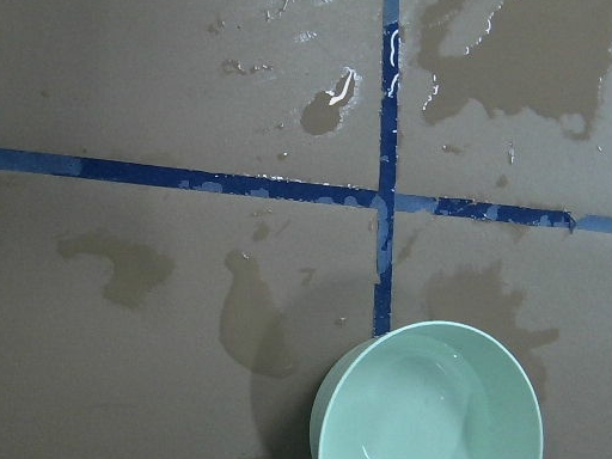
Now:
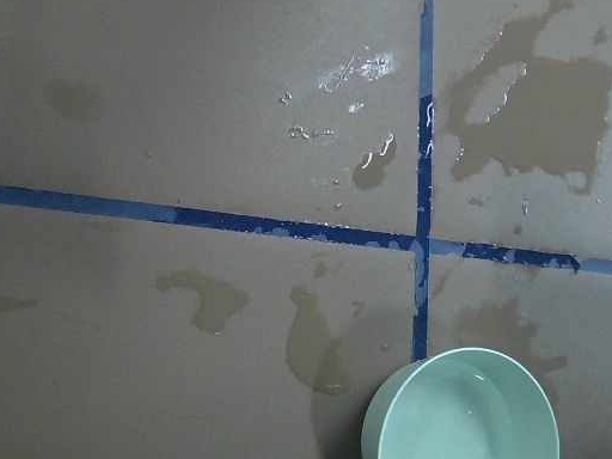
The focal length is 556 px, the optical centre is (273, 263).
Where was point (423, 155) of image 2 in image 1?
[387, 94]
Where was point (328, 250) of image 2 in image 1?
[270, 208]
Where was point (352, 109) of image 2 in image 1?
[300, 39]
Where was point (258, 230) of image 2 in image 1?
[185, 184]
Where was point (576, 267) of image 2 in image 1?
[572, 225]
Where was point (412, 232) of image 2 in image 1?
[374, 186]
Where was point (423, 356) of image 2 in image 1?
[385, 331]
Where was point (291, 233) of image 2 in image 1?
[225, 188]
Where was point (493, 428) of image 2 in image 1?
[467, 413]
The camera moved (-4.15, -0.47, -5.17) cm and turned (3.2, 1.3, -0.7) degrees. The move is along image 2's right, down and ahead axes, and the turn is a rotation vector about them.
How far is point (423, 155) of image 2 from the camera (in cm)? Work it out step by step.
In image 1: (387, 94)
Lens distortion: small
Without the rotation = (387, 94) rotated by (-3.2, -1.3, 0.7) degrees = (374, 129)
Disparity in x = 374 - 423 = -49 px
Pixels from centre = 374 - 273 = 101 px
Depth = (focal length * move right - pixels from centre * move ahead) / disparity = (556 * (-4.15) - 101 * (-5.17)) / (-49) = (-2307.4 - (-522.17)) / (-49) = -1785.23 / (-49) = 36.4 cm
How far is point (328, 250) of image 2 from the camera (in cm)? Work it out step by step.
In image 1: (270, 208)
Lens distortion: small
Without the rotation = (270, 208) rotated by (-3.2, -1.3, 0.7) degrees = (258, 239)
Disparity in x = 258 - 328 = -70 px
Pixels from centre = 258 - 273 = -15 px
Depth = (focal length * move right - pixels from centre * move ahead) / disparity = (556 * (-4.15) - (-15) * (-5.17)) / (-70) = (-2307.4 - 77.55) / (-70) = -2384.95 / (-70) = 34.1 cm
